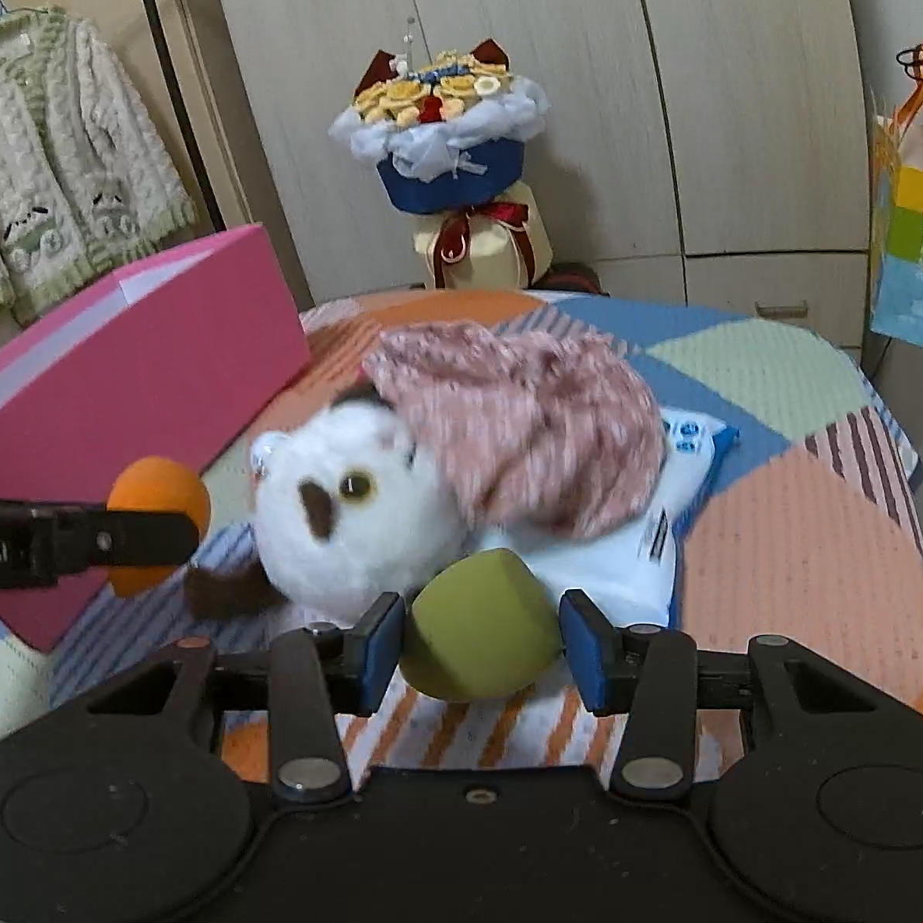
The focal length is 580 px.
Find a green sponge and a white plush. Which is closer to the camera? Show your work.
Green sponge: at (481, 634), depth ≈ 12.7 cm
White plush: at (355, 541), depth ≈ 17.2 cm
Compare the depths: 12.7 < 17.2
Closer to the camera: green sponge
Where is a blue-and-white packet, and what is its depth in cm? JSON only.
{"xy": [675, 486], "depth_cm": 20.1}
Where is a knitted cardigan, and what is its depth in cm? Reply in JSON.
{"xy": [44, 166], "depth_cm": 74.4}
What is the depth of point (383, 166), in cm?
65.3
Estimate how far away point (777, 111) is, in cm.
68.7
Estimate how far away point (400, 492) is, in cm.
17.3
